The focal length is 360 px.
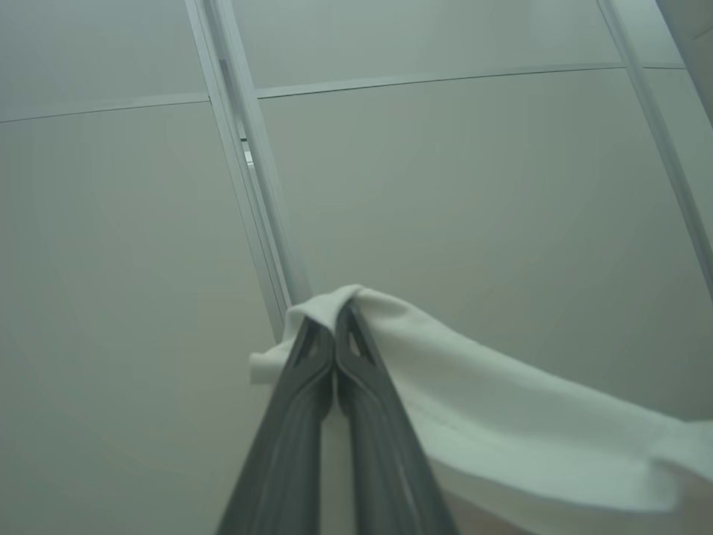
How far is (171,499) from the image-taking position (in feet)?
1.513

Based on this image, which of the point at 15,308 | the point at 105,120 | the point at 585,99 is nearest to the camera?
the point at 15,308

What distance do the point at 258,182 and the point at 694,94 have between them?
0.963m

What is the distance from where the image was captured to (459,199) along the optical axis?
0.660m

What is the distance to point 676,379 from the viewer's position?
715 millimetres

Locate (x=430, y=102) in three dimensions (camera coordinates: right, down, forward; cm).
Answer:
(13.2, -29.4, 67.0)

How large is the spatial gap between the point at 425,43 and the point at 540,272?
1.541ft

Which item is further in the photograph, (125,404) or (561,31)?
(561,31)

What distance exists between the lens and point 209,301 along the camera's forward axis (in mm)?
529

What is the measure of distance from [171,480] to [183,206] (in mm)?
389

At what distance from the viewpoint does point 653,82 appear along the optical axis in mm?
784

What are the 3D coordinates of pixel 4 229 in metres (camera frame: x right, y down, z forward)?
(-0.464, -0.051, 0.451)

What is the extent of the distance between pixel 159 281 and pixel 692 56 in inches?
44.71

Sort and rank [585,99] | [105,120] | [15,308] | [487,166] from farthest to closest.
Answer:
[585,99]
[487,166]
[105,120]
[15,308]

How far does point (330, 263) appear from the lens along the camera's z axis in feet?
1.915

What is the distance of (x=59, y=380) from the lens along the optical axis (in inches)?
17.47

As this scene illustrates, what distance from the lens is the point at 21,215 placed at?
1.517 feet

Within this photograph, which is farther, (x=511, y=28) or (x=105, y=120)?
(x=511, y=28)

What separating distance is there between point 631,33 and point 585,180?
1.196 ft

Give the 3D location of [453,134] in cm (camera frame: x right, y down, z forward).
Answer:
(17.4, -23.8, 67.2)

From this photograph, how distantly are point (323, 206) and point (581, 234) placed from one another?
0.495 m

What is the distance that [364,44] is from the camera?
0.655 meters

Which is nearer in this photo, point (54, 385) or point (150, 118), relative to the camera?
point (54, 385)
